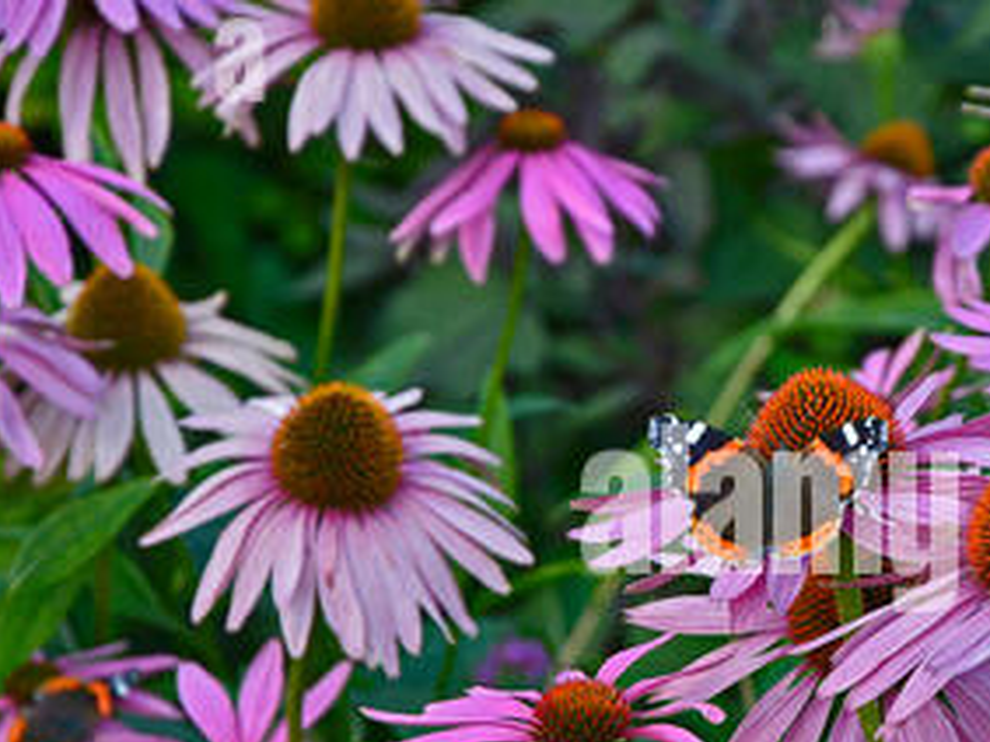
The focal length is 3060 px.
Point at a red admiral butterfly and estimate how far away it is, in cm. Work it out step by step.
Pixel: (767, 484)
Endpoints: (666, 484), (869, 484)
Size in the image = 869 - 666 = 203 px
Physical size ≈ 3.9 cm
Depth = focal length * physical size / size in the image = 3060 * 3.9 / 203 = 58.8 cm
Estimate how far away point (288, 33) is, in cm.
87.1
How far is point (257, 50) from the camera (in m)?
0.84
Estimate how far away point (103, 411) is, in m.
0.88
